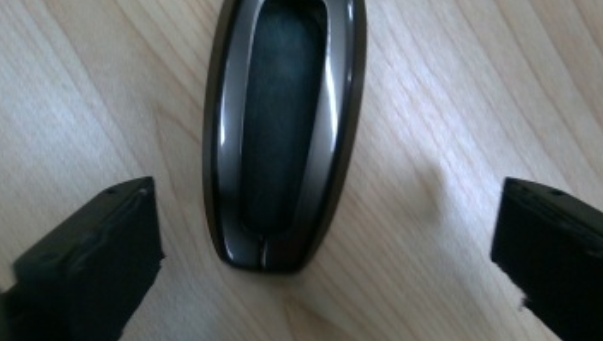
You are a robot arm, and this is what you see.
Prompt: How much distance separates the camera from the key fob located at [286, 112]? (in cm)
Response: That's 9.5 centimeters.

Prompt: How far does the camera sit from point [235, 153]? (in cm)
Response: Looks like 9.6 centimeters.

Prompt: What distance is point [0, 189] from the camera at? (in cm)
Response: Approximately 11.4 centimeters.

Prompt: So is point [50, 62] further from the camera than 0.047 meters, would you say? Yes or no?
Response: yes

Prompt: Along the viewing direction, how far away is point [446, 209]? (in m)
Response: Approximately 0.118 meters.

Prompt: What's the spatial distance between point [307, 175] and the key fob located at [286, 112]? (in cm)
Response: Best guess: 1.7 centimeters.

